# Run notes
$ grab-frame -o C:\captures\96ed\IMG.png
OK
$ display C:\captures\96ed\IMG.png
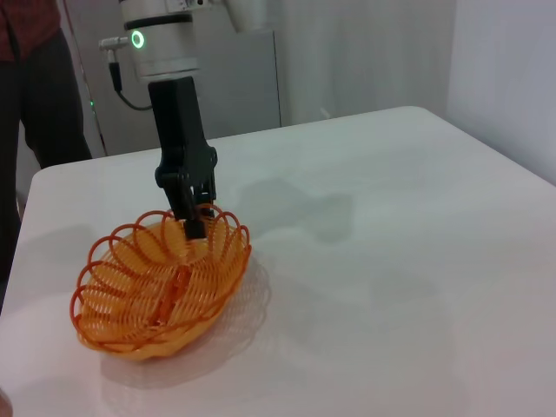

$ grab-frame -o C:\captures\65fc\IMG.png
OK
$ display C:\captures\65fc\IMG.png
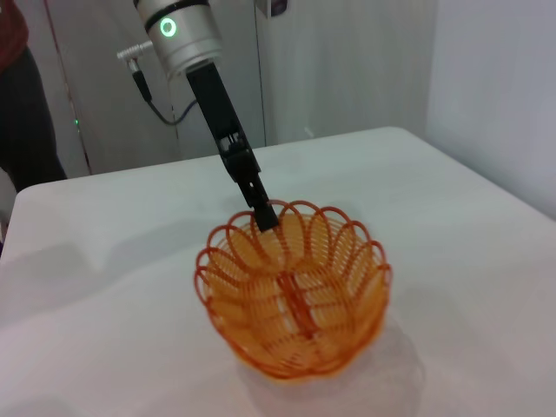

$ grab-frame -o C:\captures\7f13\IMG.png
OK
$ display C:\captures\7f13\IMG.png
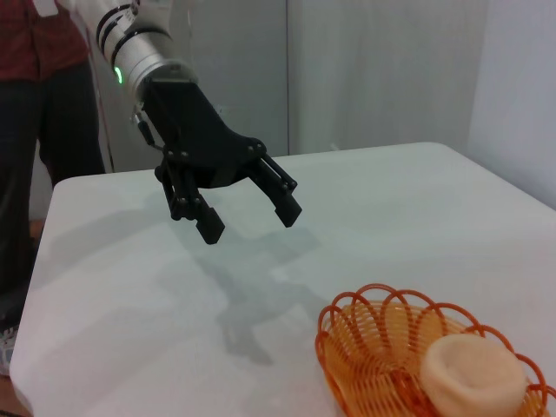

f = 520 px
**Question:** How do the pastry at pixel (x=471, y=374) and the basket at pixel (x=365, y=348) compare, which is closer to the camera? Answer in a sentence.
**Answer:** Comparing the pastry at pixel (x=471, y=374) with the basket at pixel (x=365, y=348), the nearer to the camera is the pastry.

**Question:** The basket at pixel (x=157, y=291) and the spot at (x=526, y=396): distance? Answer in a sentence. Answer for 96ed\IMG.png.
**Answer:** The vector from the basket at pixel (x=157, y=291) to the spot at (x=526, y=396) has a length of 0.304 m.

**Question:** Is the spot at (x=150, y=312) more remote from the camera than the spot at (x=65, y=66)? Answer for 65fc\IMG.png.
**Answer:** no

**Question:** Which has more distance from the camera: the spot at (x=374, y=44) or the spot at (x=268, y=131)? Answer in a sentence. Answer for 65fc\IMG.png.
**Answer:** Between the spot at (x=268, y=131) and the spot at (x=374, y=44), the more distant from the lens is the spot at (x=268, y=131).

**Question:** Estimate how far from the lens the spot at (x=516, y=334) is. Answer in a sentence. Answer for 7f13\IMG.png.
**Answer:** The spot at (x=516, y=334) is at a depth of 0.463 m.

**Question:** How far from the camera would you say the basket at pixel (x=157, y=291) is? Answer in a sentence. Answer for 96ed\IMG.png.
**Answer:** The basket at pixel (x=157, y=291) is at a depth of 0.464 m.

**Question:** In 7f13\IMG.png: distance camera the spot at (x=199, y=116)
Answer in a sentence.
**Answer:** In camera coordinates, the spot at (x=199, y=116) has a depth of 0.397 m.

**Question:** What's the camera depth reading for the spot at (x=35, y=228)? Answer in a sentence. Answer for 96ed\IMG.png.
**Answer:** Measured from the camera, the spot at (x=35, y=228) is 0.599 m away.

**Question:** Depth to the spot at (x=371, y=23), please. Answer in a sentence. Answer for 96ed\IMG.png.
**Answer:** Looking through the camera, the spot at (x=371, y=23) is about 1.206 m away.

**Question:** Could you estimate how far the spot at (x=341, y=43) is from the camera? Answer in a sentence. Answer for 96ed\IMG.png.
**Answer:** The camera is separated from the spot at (x=341, y=43) by 1.389 m.

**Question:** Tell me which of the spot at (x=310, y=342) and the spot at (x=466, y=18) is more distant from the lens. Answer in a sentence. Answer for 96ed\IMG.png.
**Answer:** Measured from the camera, the farther of the spot at (x=310, y=342) and the spot at (x=466, y=18) is the spot at (x=466, y=18).

